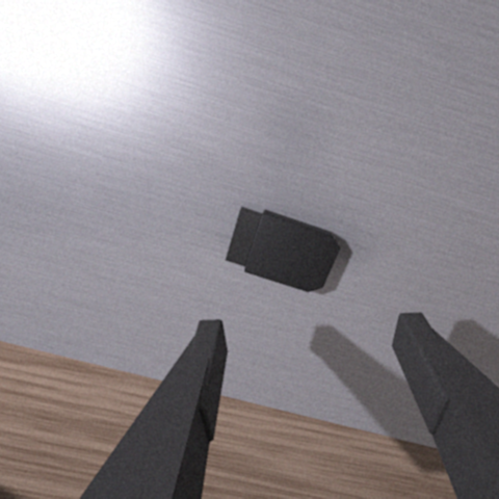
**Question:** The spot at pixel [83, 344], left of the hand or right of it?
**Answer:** left

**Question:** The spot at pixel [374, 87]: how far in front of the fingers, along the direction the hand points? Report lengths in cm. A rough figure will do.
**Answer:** 6

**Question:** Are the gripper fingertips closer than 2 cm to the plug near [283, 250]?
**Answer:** nope

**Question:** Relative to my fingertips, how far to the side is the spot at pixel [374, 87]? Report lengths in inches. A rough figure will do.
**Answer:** right 1

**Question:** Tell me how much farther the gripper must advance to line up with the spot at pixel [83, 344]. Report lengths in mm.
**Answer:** 39

